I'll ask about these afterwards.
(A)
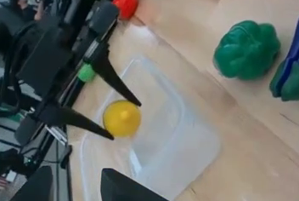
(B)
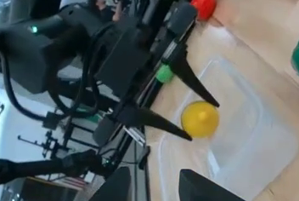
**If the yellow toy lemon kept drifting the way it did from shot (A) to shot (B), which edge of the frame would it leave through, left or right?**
right

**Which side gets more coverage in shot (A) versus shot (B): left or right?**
right

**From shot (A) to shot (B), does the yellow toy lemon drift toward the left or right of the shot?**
right

